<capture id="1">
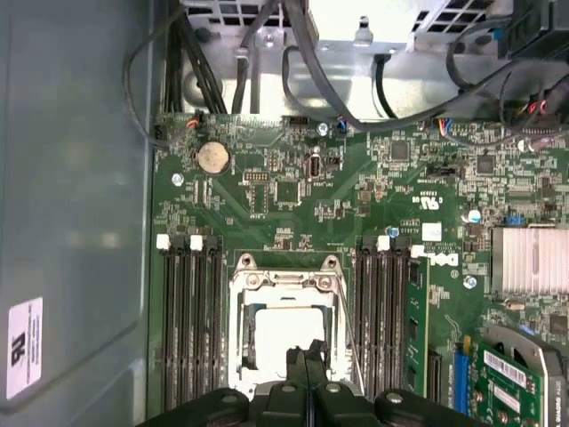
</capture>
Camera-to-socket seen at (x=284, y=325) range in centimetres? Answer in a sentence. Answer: It's about 22.4 centimetres away.
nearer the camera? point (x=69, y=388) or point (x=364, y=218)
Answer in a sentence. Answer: Point (x=69, y=388) is in front.
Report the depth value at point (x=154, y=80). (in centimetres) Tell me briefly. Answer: Somewhere near 23.5 centimetres.
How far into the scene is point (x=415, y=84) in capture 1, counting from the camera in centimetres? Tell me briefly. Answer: Around 25.0 centimetres.
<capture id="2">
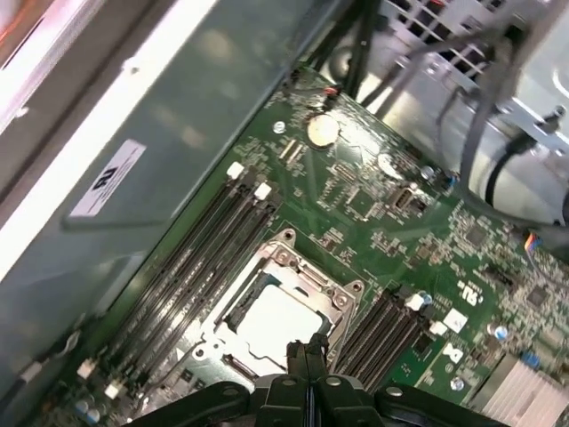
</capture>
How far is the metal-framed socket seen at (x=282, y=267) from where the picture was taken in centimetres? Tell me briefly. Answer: 22.2 centimetres.
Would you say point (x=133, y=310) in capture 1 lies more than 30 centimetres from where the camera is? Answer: Nope.
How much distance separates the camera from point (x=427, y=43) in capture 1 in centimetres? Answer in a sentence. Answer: It's about 25.1 centimetres away.
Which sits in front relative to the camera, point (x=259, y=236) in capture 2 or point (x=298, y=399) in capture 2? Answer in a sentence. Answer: Point (x=298, y=399) in capture 2 is closer to the camera.
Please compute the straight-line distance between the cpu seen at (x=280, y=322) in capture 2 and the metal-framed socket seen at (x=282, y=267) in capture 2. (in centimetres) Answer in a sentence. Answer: I'd say 3.4 centimetres.
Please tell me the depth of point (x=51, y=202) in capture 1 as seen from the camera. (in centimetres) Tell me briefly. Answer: 13.3 centimetres from the camera.
